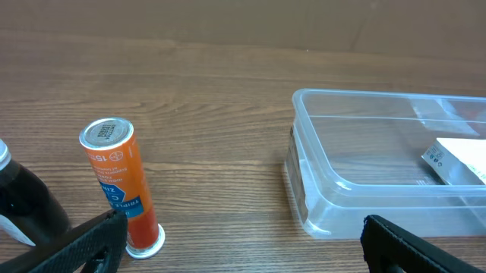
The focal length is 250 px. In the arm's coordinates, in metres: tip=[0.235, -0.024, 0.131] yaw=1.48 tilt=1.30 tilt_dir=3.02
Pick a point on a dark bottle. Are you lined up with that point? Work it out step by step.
Dark bottle: pixel (34, 221)
Where the gripper would land if it went straight down: below the picture
Offset right in the picture ≈ -0.141 m
Offset up in the picture ≈ 0.041 m
Picture right, in the arm's axes = (cos(yaw), sin(yaw)) = (cos(1.48), sin(1.48)) = (0.091, 0.996)
Picture up, in the arm's axes = (-sin(yaw), cos(yaw)) = (-0.996, 0.091)
Move = offset right × picture right + offset up × picture up = -0.141 × (0.091, 0.996) + 0.041 × (-0.996, 0.091) = (-0.054, -0.137) m
Goal = tip + move = (0.235, -0.024) + (-0.054, -0.137) = (0.181, -0.161) m
Distance to move = √((-0.054)² + (-0.137)²) = 0.147 m
Lined up (within 0.02 m)? 0.147 ≥ 0.02, so no
